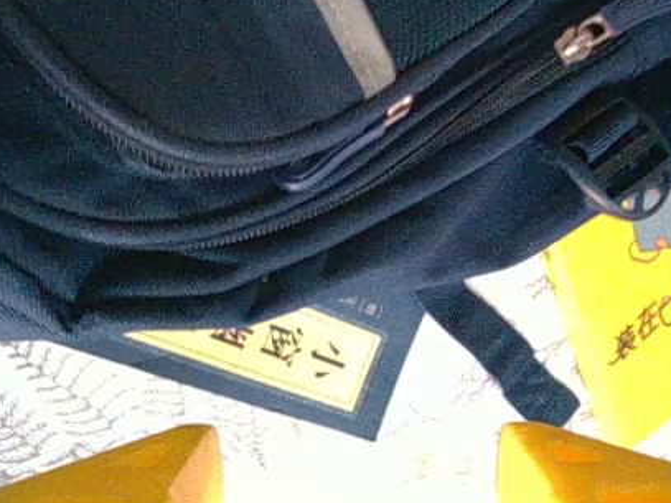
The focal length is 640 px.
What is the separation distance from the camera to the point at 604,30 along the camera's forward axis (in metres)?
0.186

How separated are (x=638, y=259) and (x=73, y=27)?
0.833 ft

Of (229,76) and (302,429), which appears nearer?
(229,76)

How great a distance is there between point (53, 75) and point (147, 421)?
5.84 inches

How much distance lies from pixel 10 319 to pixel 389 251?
9.6 cm

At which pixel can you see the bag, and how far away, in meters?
[145,18], 0.129 meters

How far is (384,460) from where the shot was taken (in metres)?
0.279

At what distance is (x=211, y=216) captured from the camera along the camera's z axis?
0.153 meters

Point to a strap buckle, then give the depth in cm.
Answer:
[619,155], 18.9 cm

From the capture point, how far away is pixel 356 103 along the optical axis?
0.479ft

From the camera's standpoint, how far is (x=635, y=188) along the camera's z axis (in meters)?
0.190

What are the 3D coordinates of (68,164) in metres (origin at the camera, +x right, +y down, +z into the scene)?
(-0.057, -0.019, 0.136)

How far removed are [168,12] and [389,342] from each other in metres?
0.157

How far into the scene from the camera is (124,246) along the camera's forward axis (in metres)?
0.148

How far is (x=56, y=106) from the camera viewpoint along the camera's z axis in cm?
13.0

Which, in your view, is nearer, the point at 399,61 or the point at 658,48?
the point at 399,61

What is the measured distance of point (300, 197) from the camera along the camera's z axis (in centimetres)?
16.0

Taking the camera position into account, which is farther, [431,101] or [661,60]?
[661,60]

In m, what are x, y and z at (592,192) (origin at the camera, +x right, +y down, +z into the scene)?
(0.076, -0.018, 0.188)
